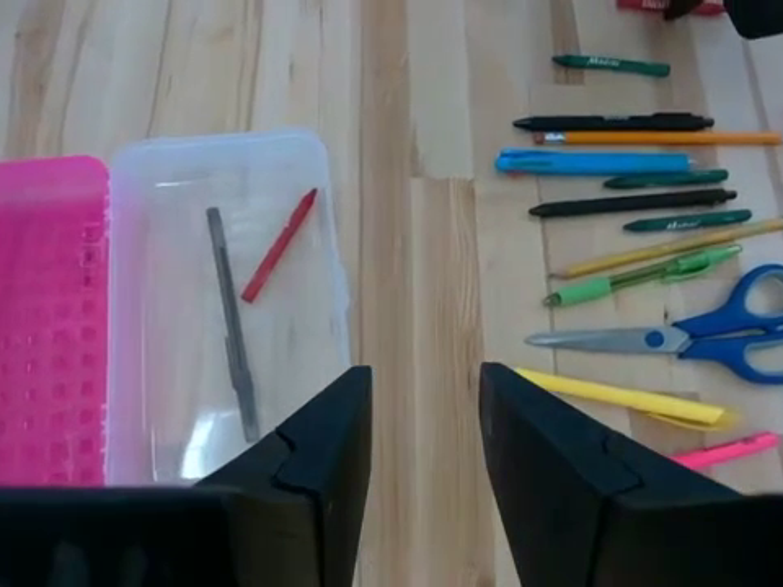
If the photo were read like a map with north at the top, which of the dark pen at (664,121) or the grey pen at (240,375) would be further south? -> The grey pen
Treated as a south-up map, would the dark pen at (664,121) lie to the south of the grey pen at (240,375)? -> Yes
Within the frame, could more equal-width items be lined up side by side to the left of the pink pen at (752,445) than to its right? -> Yes
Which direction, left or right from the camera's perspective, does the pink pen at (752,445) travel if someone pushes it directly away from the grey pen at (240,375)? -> Right
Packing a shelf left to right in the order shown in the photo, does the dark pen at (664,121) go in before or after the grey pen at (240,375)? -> After
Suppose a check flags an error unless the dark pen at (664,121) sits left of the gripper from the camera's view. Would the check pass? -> No
